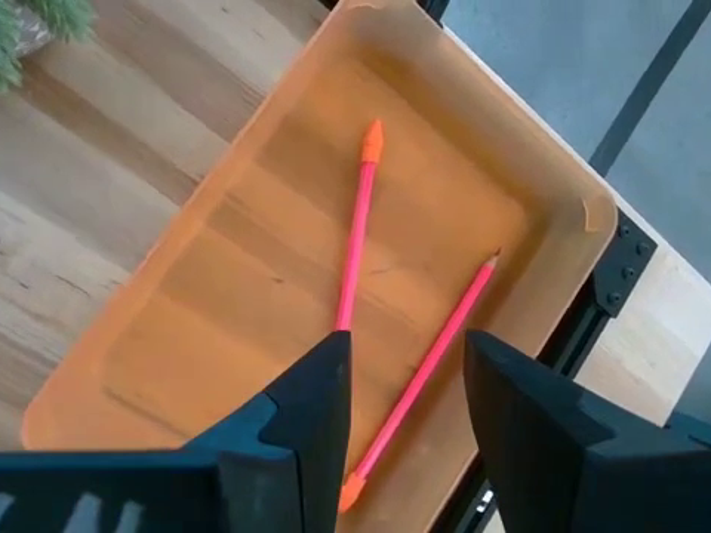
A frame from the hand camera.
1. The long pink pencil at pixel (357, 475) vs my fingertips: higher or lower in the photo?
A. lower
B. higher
A. lower
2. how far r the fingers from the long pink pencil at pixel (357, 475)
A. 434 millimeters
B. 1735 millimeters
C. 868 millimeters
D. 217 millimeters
D. 217 millimeters
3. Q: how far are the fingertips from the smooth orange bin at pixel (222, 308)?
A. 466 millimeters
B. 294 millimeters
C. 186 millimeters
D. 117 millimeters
C. 186 millimeters
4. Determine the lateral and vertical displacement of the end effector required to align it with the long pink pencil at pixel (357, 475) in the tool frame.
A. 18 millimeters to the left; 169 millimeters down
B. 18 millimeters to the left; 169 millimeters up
A. 18 millimeters to the left; 169 millimeters down
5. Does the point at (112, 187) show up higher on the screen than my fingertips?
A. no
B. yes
B. yes
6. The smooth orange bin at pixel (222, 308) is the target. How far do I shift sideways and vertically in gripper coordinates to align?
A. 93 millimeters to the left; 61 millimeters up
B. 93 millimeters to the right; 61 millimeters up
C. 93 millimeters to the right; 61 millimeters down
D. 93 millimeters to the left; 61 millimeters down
D. 93 millimeters to the left; 61 millimeters down
